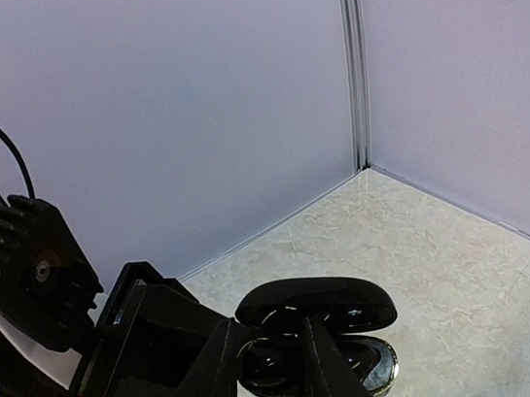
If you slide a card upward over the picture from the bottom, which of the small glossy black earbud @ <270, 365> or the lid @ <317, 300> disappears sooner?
The small glossy black earbud.
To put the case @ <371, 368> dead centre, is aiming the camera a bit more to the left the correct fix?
No.
